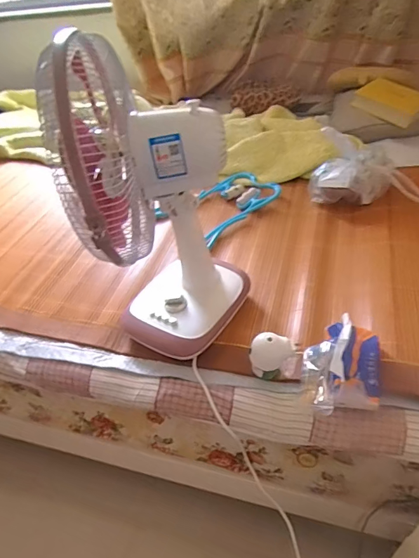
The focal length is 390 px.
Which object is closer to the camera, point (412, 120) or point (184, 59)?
point (412, 120)

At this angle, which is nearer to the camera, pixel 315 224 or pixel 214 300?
pixel 214 300

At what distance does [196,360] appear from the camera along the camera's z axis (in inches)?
28.97

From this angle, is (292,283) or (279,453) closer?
(279,453)

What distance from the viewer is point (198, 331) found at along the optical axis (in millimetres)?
749

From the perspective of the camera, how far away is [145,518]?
4.673 ft

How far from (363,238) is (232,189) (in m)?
0.411

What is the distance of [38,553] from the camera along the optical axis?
1434 mm

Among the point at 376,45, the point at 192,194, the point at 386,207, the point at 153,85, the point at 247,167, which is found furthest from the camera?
the point at 153,85

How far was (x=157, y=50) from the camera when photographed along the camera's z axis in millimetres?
1678

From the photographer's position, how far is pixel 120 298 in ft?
2.944

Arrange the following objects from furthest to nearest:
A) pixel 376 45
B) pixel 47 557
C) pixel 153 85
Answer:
pixel 153 85, pixel 376 45, pixel 47 557

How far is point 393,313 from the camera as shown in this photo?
744 mm

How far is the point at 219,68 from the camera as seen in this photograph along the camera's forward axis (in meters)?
1.778

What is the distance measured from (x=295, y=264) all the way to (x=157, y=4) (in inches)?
51.24

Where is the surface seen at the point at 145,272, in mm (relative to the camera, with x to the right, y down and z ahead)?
(-156, -15, 956)

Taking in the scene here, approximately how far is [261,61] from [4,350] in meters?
1.554

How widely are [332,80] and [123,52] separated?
0.951 m

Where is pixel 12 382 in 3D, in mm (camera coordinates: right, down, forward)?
(-412, 216, 815)

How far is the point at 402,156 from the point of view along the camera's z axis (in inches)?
48.14

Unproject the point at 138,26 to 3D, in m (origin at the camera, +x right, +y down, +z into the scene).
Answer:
(-0.313, -1.106, 1.710)

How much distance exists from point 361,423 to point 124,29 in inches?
70.42

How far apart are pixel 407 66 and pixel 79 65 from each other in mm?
1574
